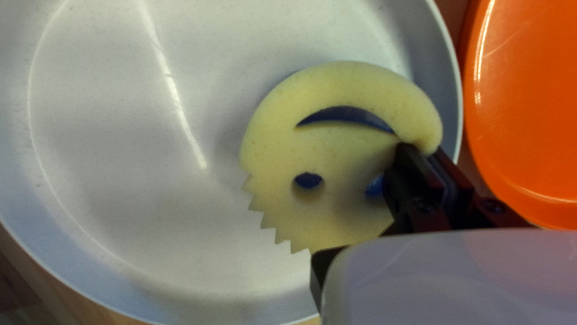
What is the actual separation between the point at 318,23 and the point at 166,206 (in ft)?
0.455

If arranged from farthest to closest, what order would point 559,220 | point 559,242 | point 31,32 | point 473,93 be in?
point 559,220
point 473,93
point 31,32
point 559,242

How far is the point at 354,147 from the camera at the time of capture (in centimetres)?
14.7

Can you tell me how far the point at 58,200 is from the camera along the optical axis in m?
0.188

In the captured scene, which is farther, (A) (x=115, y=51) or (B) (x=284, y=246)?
(B) (x=284, y=246)

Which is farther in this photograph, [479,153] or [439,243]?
[479,153]

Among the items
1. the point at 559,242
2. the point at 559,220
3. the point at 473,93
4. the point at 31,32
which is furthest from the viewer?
the point at 559,220

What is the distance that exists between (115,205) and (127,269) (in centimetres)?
4.9

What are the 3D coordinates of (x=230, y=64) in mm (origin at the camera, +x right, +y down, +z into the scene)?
(-30, -55, 167)

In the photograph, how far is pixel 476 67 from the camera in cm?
17.7

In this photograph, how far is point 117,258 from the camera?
210 millimetres

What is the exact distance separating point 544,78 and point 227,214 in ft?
0.687

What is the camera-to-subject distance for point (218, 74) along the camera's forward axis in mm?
169

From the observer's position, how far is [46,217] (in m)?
0.185

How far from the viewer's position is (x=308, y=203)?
6.40 inches

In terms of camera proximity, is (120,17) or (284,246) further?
(284,246)

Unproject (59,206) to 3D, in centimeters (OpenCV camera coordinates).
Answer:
(-13.5, 2.3, 18.9)

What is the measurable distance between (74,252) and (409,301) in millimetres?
205

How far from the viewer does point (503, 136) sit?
0.661 ft

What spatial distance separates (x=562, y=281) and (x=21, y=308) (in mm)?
299

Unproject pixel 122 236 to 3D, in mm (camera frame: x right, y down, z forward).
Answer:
(-105, 43, 204)

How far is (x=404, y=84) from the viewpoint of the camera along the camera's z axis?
132 millimetres

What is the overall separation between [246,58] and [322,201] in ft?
0.277
